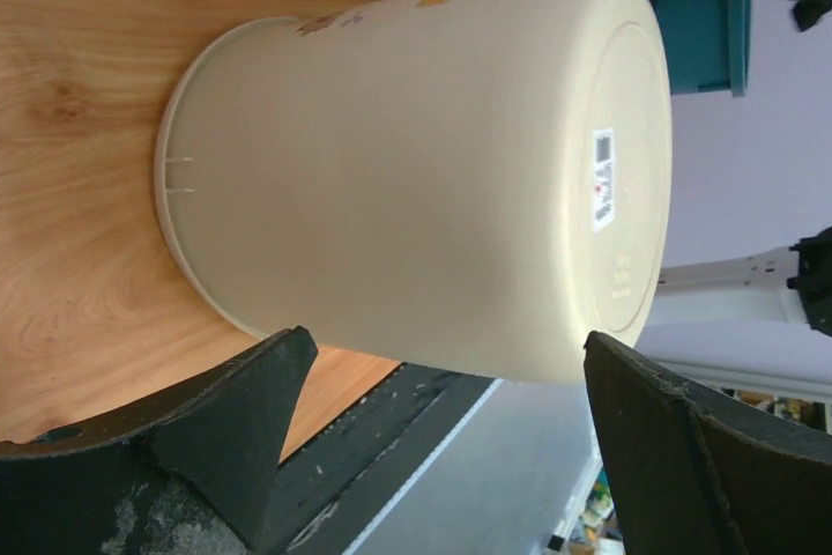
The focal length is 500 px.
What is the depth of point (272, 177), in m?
0.244
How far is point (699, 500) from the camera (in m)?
0.082
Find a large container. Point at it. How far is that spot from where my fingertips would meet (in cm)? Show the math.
Where the fingertips would meet: pixel (440, 340), depth: about 14.9 cm
Large container: pixel (414, 147), depth: about 19.7 cm
Forward = object depth - fingertip depth = 19.7 - 14.9 = 4.8 cm
Right of the fingertips: about -1.1 cm
Down from the fingertips: about -7.1 cm
Total distance = sqrt(forward^2 + right^2 + down^2) = sqrt(4.8^2 + (-1.1)^2 + (-7.1)^2) = 8.6 cm
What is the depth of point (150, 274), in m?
0.300
